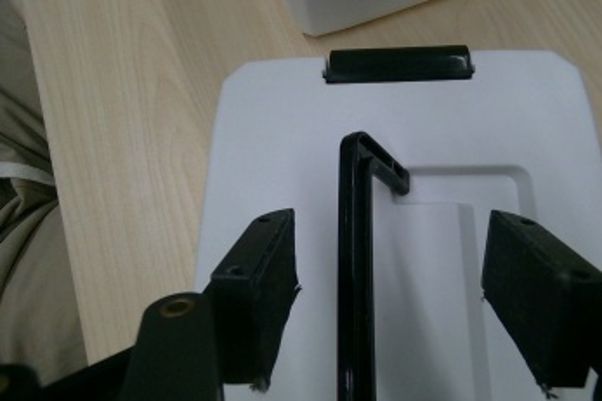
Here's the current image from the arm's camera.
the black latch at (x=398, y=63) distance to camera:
18 cm
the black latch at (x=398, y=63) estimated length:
7 cm
